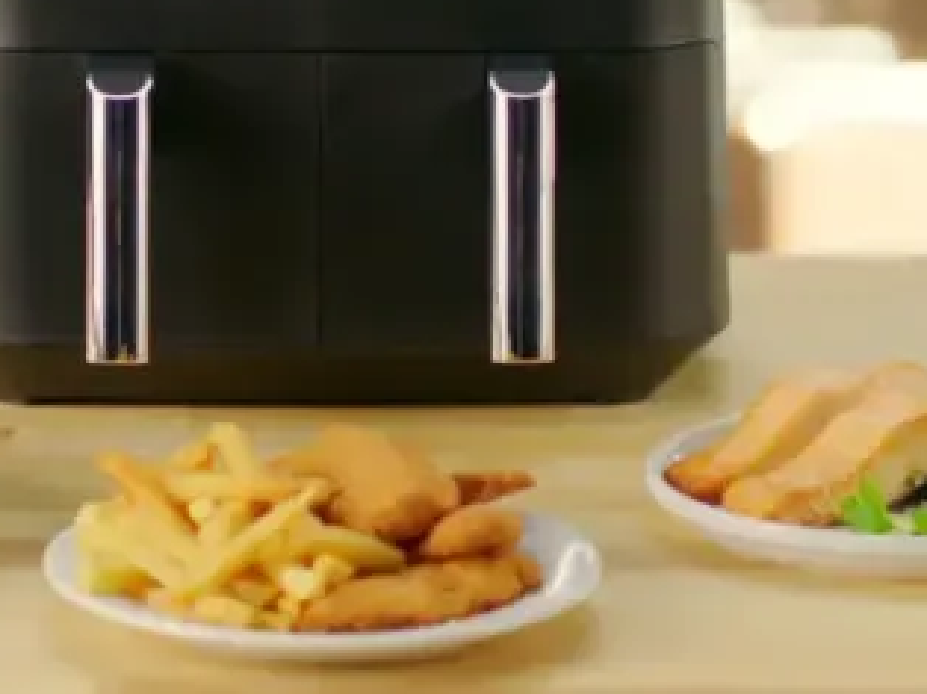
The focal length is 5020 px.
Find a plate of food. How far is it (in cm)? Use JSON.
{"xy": [317, 550], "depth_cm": 202.9}
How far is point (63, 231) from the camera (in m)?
2.433
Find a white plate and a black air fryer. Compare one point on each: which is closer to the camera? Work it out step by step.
White plate: pixel (400, 645), depth ≈ 200.4 cm
Black air fryer: pixel (317, 42), depth ≈ 242.0 cm
Comparison: 200.4 < 242.0
Closer: white plate
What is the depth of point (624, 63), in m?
2.428
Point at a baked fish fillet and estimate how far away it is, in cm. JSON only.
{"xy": [878, 453], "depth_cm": 218.3}
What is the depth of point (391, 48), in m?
2.421
